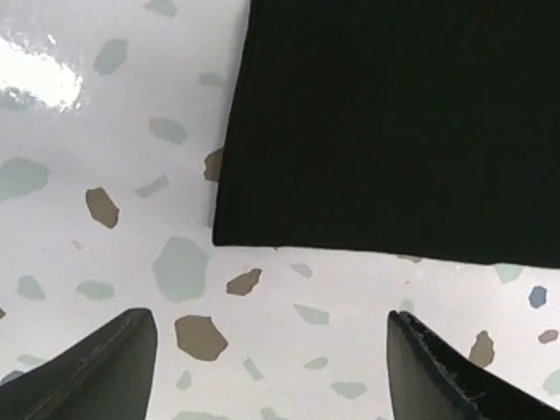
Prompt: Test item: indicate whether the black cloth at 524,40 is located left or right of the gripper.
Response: Right

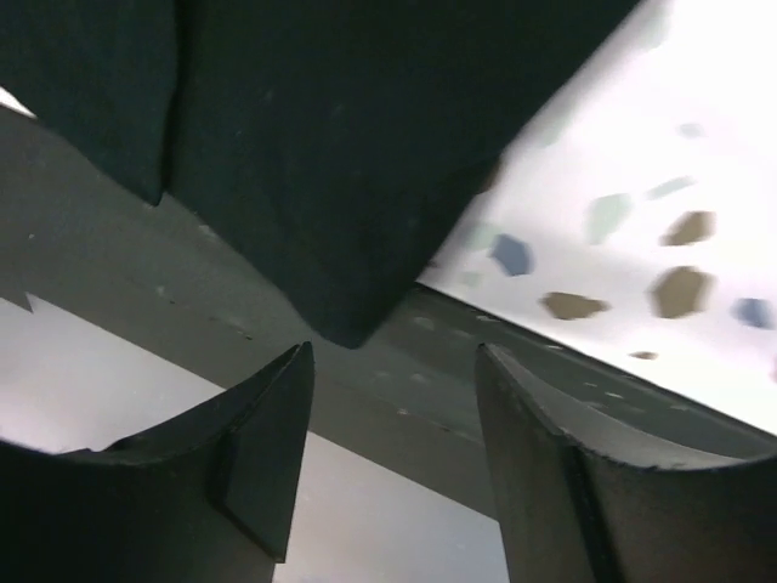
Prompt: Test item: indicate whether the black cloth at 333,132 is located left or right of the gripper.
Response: Left

